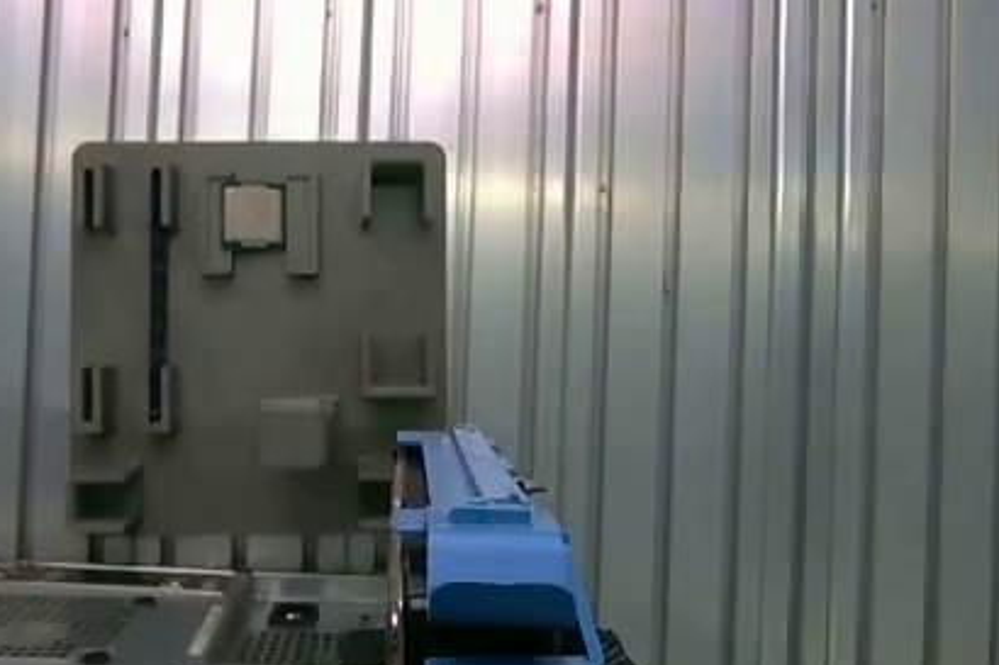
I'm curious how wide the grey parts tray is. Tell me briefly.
Maybe 206mm.
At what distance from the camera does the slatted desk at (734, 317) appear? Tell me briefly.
About 555mm from the camera.
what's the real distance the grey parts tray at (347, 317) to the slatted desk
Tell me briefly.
Somewhere around 222mm.
